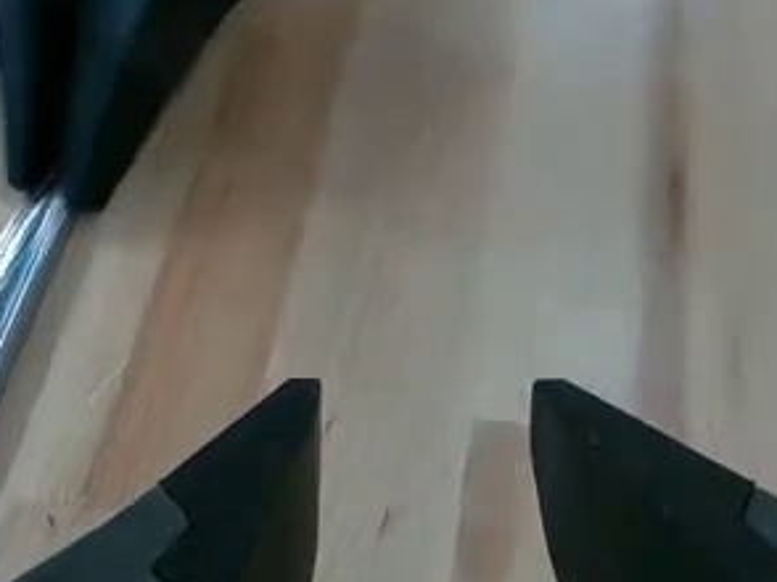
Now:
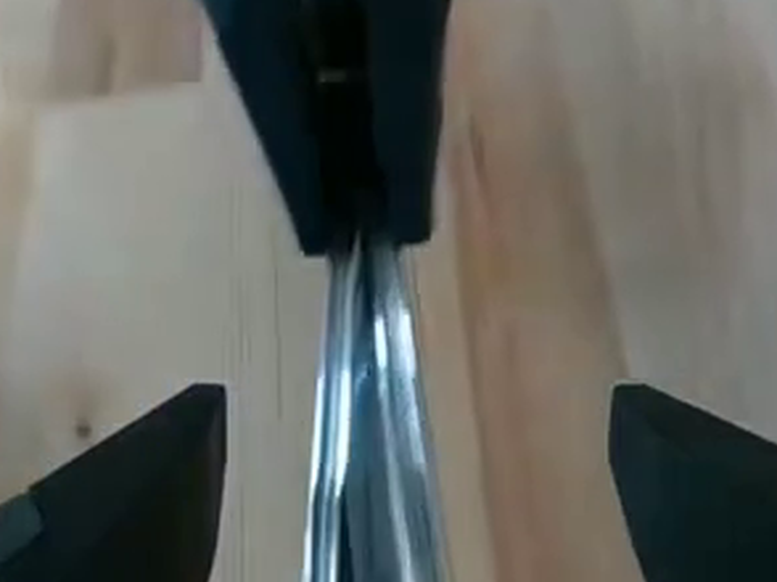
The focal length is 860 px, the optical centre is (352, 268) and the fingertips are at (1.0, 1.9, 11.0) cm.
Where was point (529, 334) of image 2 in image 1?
[242, 194]
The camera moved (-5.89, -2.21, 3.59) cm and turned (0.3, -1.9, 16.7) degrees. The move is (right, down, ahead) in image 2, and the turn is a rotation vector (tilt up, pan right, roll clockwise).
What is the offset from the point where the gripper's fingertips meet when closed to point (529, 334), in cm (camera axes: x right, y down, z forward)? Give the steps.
Match in image 1: (242, 194)
Lens distortion: small
Without the rotation = (242, 194) rotated by (-0.3, 1.9, -16.7) degrees = (255, 229)
Disparity in x = 255 - 529 = -274 px
Pixels from centre = 255 - 352 = -97 px
Depth = (focal length * move right - pixels from centre * move ahead) / disparity = (860 * (-5.89) - (-97) * 3.59) / (-274) = (-5065.4 - (-348.23)) / (-274) = -4717.17 / (-274) = 17.2 cm
Right of the camera = (x - centre x) * depth / focal length = (529 - 352) * 17.2 / 860 = 3.5 cm
Down from the camera = (y - centre y) * depth / focal length = (334 - 268) * 17.2 / 860 = 1.3 cm
From the fingertips = (right, down, depth) - fingertips = (3.5, 1.3, 17.2) - (1.0, 1.9, 11.0) = (2.5, -0.6, 6.2) cm
Between the fingers? no
